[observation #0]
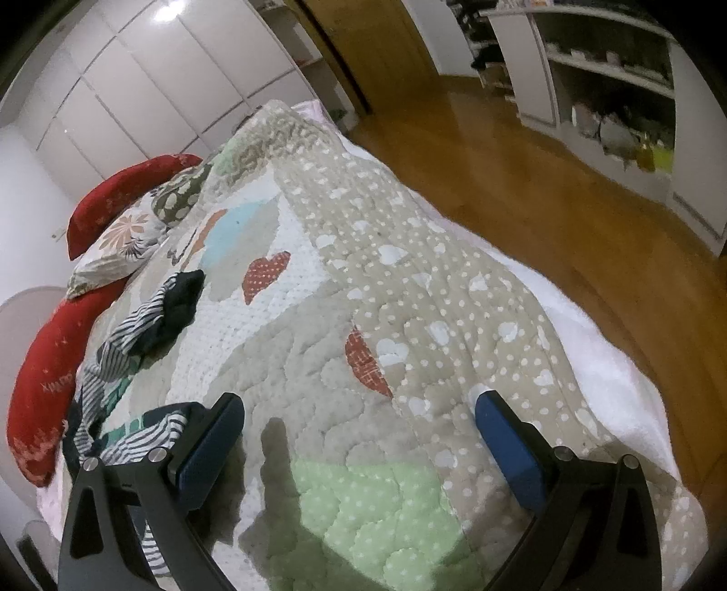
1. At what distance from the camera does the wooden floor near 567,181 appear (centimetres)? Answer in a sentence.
The camera is 74.2 centimeters from the wooden floor near 567,181.
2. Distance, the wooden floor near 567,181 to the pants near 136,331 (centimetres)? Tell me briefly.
124.1 centimeters or so.
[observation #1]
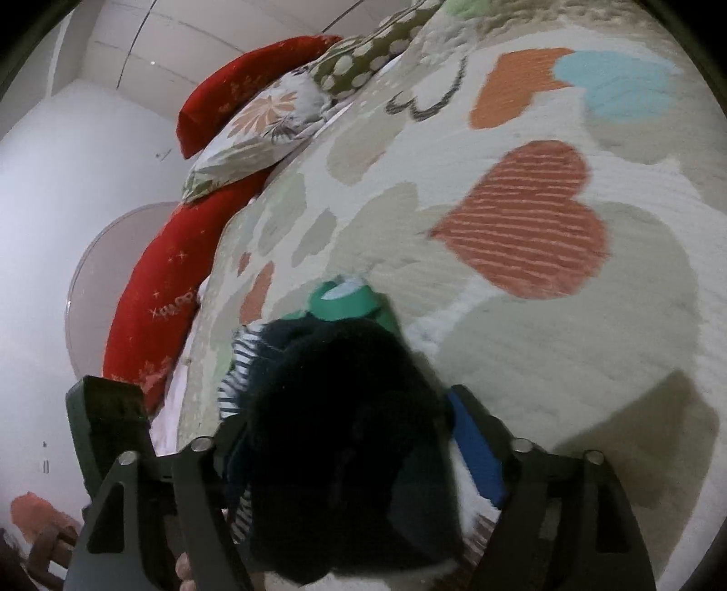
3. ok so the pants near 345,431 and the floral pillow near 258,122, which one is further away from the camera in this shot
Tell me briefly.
The floral pillow.
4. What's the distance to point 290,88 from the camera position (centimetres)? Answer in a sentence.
It's about 50.3 centimeters away.
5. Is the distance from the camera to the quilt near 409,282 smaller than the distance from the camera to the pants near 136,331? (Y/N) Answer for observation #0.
Y.
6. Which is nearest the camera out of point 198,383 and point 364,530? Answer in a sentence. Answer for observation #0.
I'd say point 364,530.
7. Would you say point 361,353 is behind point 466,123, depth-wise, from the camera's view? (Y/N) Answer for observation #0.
N.
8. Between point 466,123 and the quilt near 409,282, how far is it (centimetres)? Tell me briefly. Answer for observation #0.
Just about 169.3 centimeters.
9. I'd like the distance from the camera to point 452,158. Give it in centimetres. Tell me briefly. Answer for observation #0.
Around 113.7 centimeters.
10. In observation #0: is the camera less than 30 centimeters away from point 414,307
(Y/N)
Y.
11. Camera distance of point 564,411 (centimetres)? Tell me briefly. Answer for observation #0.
7.6 centimeters from the camera.
